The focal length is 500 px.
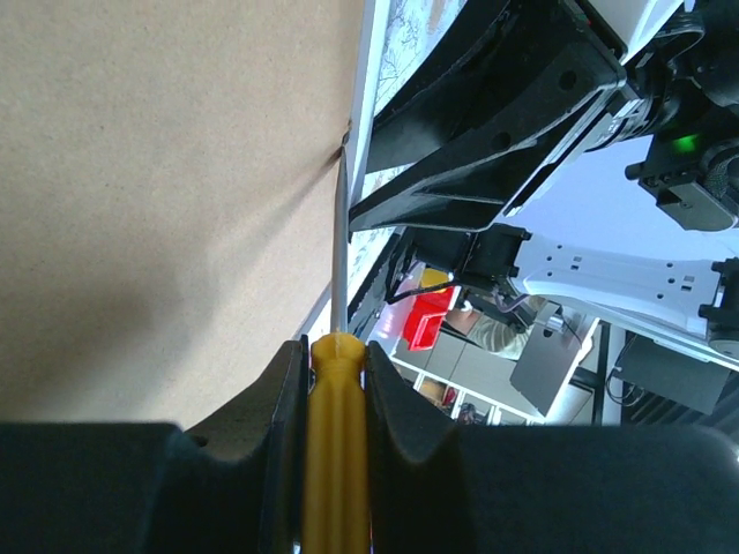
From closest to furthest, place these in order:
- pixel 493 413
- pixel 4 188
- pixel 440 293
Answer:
pixel 4 188 < pixel 440 293 < pixel 493 413

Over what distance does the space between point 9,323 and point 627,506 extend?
8.6 cm

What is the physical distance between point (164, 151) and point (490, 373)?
4.950 m

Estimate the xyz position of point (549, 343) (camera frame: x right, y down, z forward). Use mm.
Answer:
(463, 173, 1310)

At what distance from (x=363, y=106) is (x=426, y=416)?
5.61 inches

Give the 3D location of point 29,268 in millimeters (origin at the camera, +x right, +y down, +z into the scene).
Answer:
(-54, -1, 75)

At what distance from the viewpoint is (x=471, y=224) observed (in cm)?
26.2

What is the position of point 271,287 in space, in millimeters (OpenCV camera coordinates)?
(-37, 4, 187)

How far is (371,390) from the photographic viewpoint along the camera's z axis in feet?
0.338

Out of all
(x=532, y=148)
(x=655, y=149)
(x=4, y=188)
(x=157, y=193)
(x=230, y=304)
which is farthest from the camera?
(x=655, y=149)

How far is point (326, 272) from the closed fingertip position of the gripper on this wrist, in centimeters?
10.7

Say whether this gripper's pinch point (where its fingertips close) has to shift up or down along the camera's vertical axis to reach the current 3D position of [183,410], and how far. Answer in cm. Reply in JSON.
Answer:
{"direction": "down", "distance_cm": 2.1}

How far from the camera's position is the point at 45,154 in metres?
0.071

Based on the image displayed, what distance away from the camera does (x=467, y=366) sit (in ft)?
15.902

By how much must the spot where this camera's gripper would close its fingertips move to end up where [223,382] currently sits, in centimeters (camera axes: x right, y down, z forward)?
(-4.2, 1.8, 2.7)

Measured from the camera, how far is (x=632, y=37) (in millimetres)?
192

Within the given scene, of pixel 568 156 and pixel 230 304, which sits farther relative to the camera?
pixel 568 156

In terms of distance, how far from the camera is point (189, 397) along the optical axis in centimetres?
15.3

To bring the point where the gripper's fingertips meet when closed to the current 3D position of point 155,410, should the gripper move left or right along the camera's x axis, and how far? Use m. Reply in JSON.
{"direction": "left", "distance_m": 0.049}

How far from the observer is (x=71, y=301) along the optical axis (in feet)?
0.285

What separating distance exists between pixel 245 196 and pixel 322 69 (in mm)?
51

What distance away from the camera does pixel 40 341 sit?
0.273ft

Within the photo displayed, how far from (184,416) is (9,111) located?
112 mm

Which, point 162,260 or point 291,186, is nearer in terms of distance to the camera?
point 162,260

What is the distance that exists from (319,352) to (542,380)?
129.2cm

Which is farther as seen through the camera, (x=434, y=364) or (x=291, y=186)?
(x=434, y=364)

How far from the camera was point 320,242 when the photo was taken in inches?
8.76
